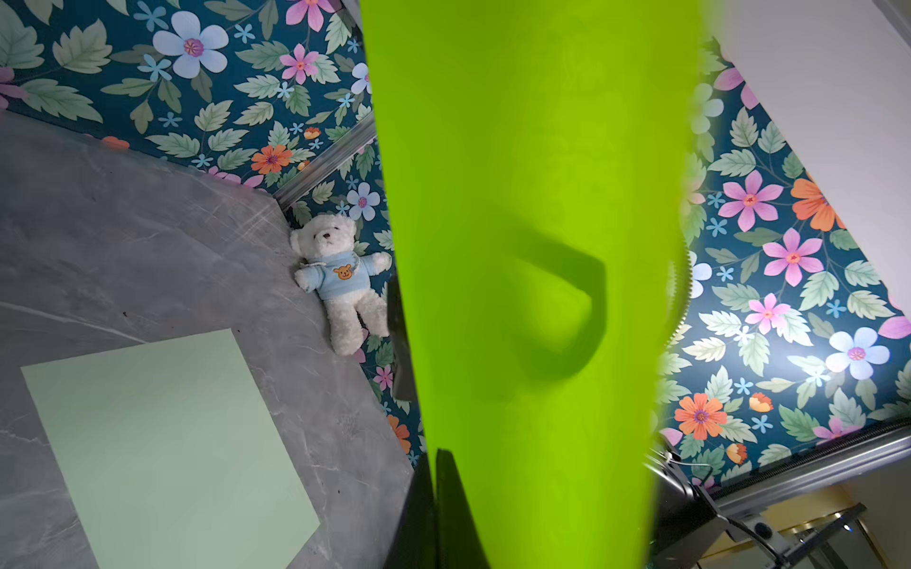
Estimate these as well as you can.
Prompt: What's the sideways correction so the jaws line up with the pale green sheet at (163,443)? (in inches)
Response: Left 11.9 inches.

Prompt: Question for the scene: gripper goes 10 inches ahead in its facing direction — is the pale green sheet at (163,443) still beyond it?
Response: No.

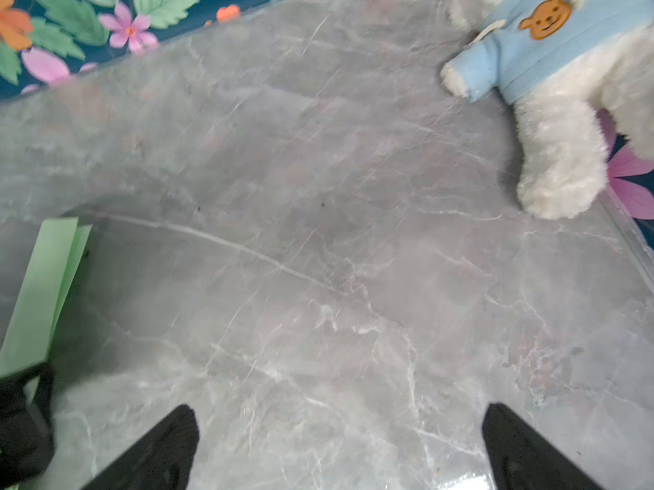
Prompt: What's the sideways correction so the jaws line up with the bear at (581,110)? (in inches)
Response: Right 9.2 inches.

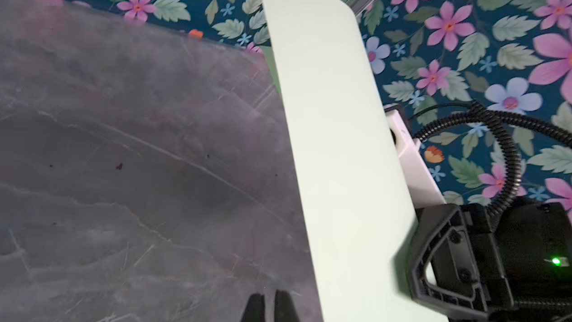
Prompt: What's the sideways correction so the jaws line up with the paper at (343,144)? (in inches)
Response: Right 1.5 inches.

